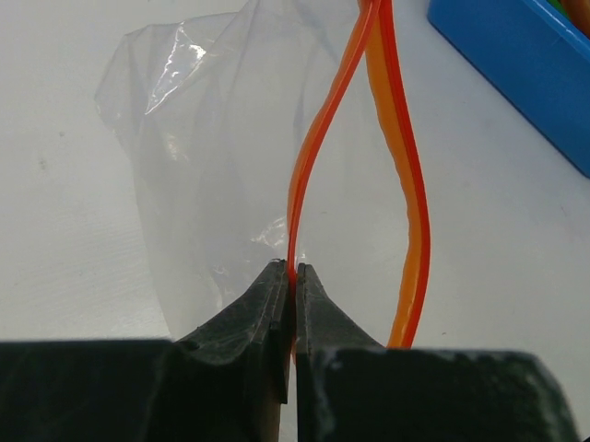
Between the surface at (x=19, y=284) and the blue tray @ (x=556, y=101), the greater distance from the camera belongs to the blue tray @ (x=556, y=101).
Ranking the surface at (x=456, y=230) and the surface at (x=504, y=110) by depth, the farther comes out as the surface at (x=504, y=110).
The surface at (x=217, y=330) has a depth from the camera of 8.4 cm.
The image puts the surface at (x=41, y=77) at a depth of 41.8 cm.
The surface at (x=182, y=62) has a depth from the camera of 44.6 cm.
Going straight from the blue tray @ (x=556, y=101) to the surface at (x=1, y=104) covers 62.1 cm.
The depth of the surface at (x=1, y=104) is 39.8 cm.
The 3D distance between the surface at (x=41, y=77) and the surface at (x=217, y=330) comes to 44.8 cm.
